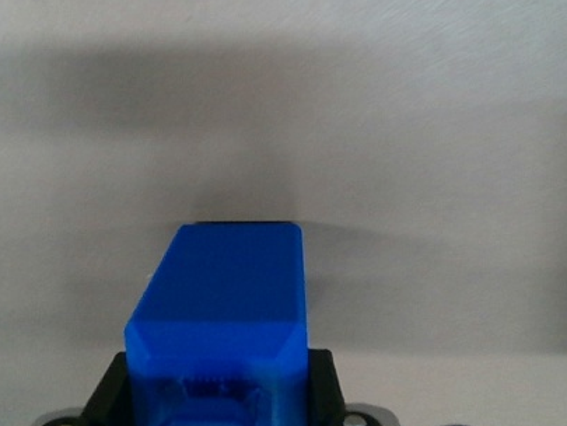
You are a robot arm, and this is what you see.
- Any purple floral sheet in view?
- No
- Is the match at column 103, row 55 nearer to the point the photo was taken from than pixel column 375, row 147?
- Not in frame
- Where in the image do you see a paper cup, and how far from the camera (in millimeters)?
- Not in frame
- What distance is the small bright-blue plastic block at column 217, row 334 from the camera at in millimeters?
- 131 mm
